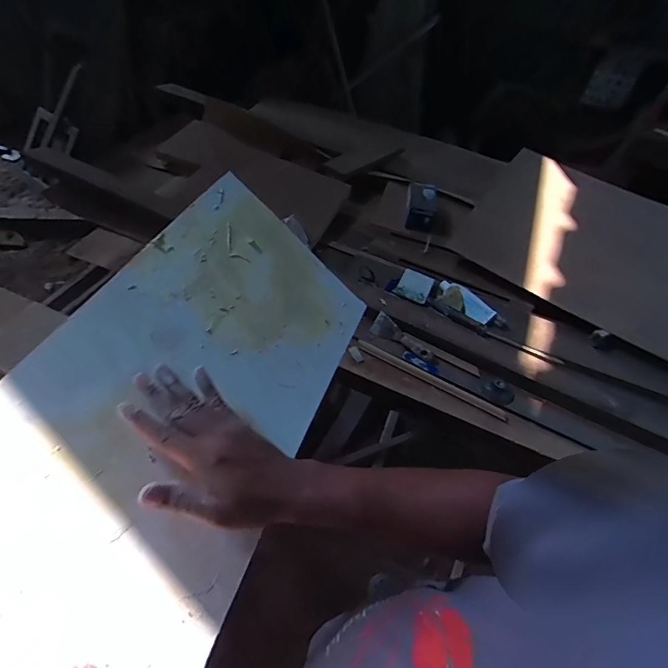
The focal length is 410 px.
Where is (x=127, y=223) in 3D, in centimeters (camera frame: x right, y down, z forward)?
(-61.2, -32.6, 122.4)

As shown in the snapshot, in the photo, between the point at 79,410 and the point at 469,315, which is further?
the point at 469,315

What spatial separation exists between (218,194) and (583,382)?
0.88 m

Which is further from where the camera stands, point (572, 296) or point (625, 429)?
point (572, 296)

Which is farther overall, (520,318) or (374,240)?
(374,240)

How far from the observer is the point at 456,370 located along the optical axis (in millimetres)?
971

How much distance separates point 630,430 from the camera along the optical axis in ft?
2.99

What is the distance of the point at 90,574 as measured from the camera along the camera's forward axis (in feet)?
1.12

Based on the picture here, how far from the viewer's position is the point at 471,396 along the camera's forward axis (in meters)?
0.94

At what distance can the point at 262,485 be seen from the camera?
0.38 metres

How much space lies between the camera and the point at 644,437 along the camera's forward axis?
90.7 cm

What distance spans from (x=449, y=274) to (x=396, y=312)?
25.5 cm

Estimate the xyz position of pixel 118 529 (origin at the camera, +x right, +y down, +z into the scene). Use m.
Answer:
(-0.189, 0.172, 0.364)

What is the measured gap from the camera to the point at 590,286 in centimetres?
115.6

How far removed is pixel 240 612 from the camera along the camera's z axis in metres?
1.27

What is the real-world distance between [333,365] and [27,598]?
0.39m

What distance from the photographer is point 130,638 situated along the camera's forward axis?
0.34 meters

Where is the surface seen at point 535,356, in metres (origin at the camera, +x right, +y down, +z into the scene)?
(0.486, 0.053, 0.996)

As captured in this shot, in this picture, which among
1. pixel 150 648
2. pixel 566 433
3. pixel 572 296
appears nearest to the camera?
pixel 150 648

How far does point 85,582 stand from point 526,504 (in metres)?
0.39

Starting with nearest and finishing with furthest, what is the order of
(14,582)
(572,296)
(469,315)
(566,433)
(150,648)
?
1. (14,582)
2. (150,648)
3. (566,433)
4. (469,315)
5. (572,296)

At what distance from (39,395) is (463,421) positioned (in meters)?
0.79

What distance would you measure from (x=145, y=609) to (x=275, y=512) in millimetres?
134
